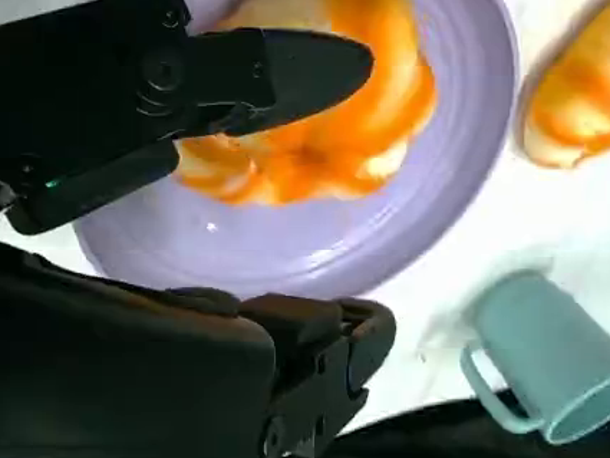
**How far is the bread at pixel (329, 132) from me, looking through this camera (cm)? A rough figure will do. Just the number.**
20

**For this image, determine the depth of the spot at (414, 247). Use cm. A rough figure will do. Just the number.**
30

**How far does the spot at (414, 284) sit from the spot at (175, 259) (cm)? A rough figure will do. Just the number.**
17

